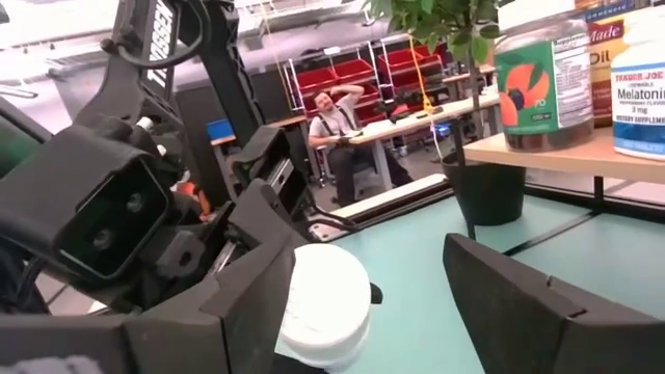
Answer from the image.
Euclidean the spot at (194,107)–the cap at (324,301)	157.9 inches
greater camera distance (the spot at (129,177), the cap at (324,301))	The spot at (129,177)
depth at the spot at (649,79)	7.4 inches
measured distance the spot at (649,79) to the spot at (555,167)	3.2 inches
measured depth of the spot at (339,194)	126.3 inches
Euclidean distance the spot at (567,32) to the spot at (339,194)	117.2 inches
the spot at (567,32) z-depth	9.3 inches
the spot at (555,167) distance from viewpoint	10.0 inches
